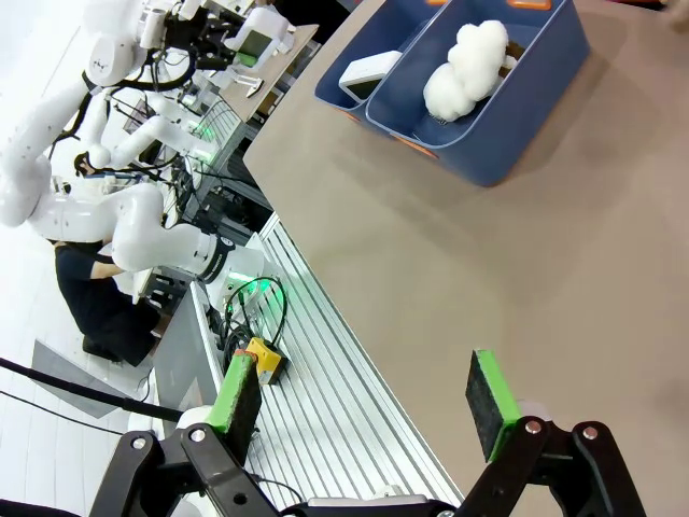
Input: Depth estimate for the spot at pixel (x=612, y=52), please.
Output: ~34.4 cm
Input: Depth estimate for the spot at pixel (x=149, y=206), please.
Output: ~80.4 cm
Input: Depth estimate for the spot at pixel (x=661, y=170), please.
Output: ~27.4 cm
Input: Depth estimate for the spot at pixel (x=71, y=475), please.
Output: ~120.0 cm
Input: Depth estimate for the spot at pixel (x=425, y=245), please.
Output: ~46.4 cm
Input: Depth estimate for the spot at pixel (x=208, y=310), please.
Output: ~115.4 cm
